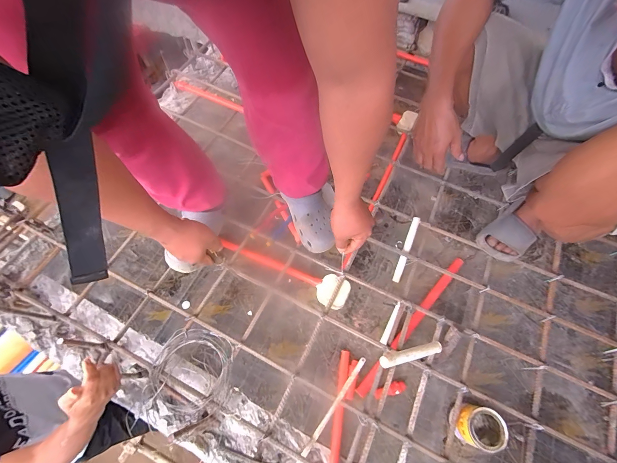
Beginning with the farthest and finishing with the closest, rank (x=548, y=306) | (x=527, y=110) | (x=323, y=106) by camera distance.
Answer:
(x=548, y=306)
(x=527, y=110)
(x=323, y=106)

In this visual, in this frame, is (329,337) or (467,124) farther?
(329,337)

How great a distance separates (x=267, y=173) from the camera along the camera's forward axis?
1053 millimetres

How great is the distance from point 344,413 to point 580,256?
2.896 feet

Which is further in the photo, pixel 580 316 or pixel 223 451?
pixel 580 316

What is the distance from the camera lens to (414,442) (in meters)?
0.656

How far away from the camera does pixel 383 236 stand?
3.171 feet

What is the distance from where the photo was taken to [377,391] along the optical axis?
28.67 inches

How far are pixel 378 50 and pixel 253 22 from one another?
0.217m

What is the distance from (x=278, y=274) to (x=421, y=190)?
0.585 meters

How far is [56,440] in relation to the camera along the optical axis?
2.089 ft

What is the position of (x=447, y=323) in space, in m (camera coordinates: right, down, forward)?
(0.369, 0.244, 0.773)

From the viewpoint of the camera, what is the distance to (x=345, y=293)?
2.716ft

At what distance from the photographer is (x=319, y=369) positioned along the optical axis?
78.8 cm

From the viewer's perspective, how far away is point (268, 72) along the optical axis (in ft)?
1.489

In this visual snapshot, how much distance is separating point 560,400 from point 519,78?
80.1 centimetres

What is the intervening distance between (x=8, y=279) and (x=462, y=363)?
125.2 centimetres

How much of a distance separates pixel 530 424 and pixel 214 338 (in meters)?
0.781

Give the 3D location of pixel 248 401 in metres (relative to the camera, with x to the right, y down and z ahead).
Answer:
(-0.154, 0.433, 0.742)

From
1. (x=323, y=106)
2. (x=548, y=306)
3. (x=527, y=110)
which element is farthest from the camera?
(x=548, y=306)

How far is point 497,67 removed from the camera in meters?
0.624

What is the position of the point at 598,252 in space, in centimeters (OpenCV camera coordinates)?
(91.8, 6.5, 92.0)

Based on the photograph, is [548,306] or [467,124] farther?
[548,306]
